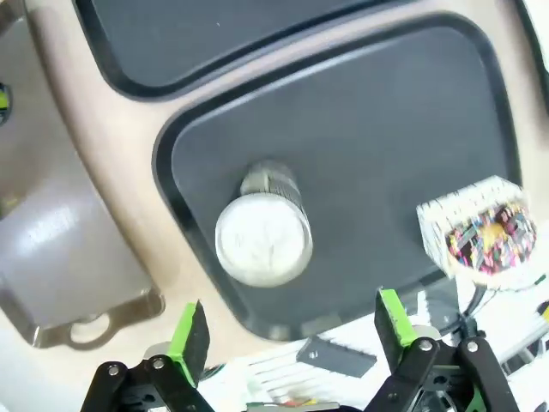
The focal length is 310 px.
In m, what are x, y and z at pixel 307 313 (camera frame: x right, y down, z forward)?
(0.030, 0.102, 0.331)

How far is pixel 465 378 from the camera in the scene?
0.260 ft

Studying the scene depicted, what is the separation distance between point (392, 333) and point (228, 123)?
0.210 m

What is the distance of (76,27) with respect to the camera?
0.670 ft

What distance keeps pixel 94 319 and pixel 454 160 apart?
44.7 centimetres

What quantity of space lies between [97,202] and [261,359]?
1.362ft

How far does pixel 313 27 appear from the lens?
8.64 inches

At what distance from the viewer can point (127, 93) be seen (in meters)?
0.227

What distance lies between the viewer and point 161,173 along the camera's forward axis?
0.258 m

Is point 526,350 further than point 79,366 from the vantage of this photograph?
Yes

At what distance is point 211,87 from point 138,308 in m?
0.243

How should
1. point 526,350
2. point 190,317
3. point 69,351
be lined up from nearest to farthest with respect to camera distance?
point 190,317 < point 69,351 < point 526,350

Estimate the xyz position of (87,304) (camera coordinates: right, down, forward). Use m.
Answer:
(-0.235, 0.101, 0.319)

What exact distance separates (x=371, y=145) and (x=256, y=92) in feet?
0.364

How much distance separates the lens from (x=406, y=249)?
306 mm

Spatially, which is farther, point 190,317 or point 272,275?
point 272,275

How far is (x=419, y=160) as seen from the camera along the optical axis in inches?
10.57

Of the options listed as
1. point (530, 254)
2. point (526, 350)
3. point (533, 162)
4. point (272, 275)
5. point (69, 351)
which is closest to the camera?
point (272, 275)

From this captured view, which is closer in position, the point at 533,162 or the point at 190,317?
the point at 190,317

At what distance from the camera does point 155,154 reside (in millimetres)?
247

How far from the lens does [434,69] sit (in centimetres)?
23.4

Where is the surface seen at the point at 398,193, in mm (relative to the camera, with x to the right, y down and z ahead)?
(113, -27, 281)

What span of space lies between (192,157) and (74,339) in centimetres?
29.4
